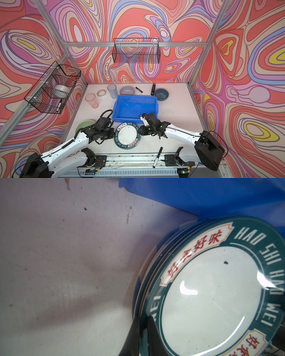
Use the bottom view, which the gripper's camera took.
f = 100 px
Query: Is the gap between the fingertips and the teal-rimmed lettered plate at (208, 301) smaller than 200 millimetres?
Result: Yes.
